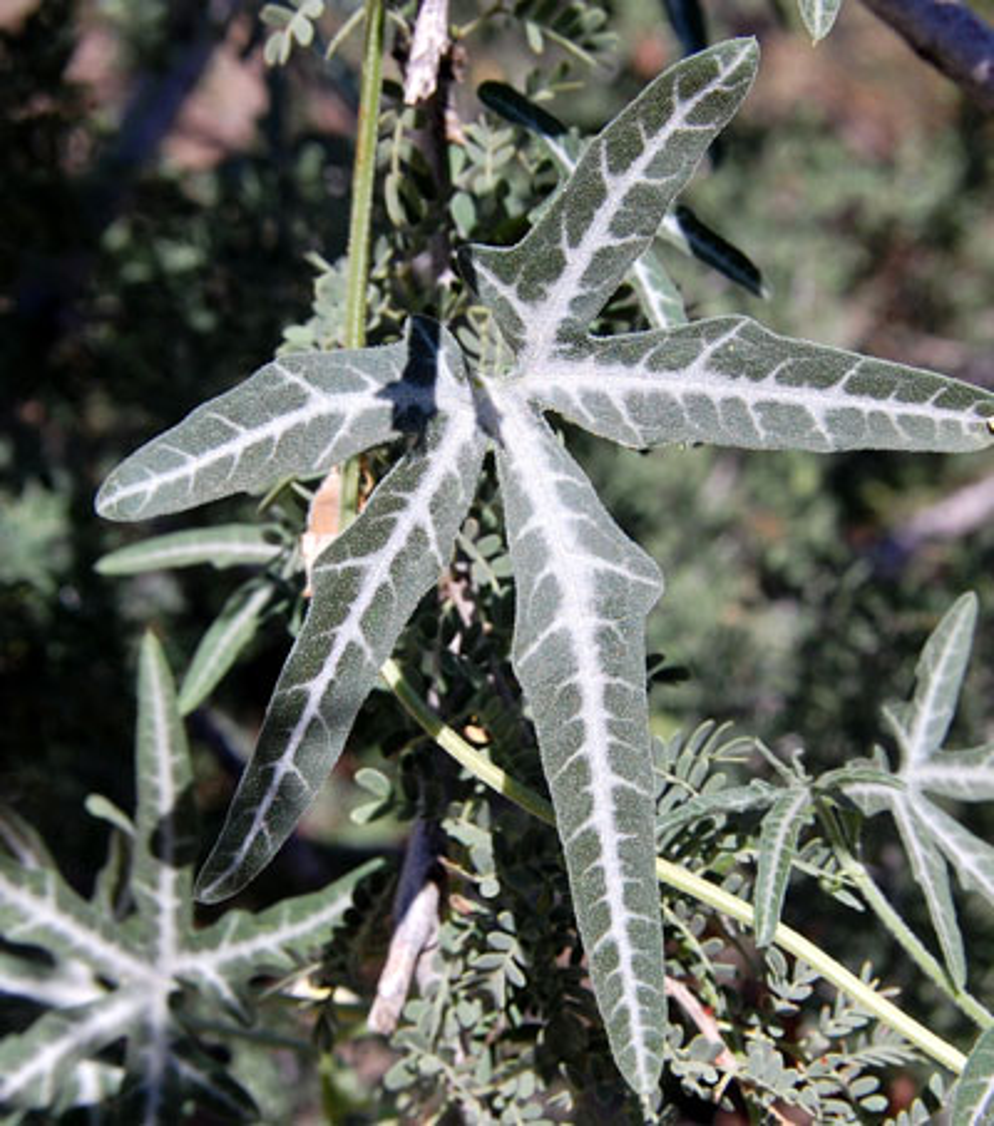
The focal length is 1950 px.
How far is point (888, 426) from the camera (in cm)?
19.9
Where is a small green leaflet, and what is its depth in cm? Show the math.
Location: (195, 550)
Opposite edges: (98, 563), (279, 545)
Span in pixels = √((279 - 98)² + (563 - 545)²) = 182 px
Actual span ≈ 2.5 cm
Distance = focal length · actual span / span in pixels = 1950 · 2.5 / 182 = 26.8 cm
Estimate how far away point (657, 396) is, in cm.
20.5
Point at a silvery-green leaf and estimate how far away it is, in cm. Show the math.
Location: (592, 722)
Opposite edges: (513, 393), (647, 1089)
Span in pixels = √((647 - 513)² + (1089 - 393)²) = 709 px
Actual span ≈ 7.1 cm
Distance = focal length · actual span / span in pixels = 1950 · 7.1 / 709 = 19.5 cm
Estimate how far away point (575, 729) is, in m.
0.194
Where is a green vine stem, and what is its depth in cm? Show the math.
Location: (674, 878)
Opposite edges: (381, 674), (962, 1062)
Span in pixels = √((962 - 381)² + (1062 - 674)²) = 699 px
Actual span ≈ 7.7 cm
Distance = focal length · actual span / span in pixels = 1950 · 7.7 / 699 = 21.5 cm
